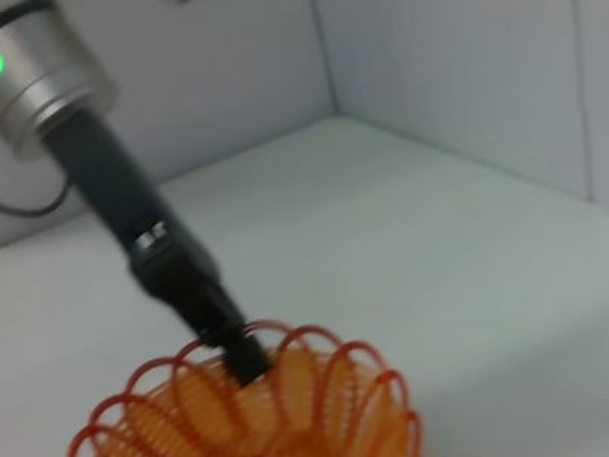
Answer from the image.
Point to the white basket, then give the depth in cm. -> No white basket in this image
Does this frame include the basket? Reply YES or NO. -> YES
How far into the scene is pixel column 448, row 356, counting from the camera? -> About 51.6 cm
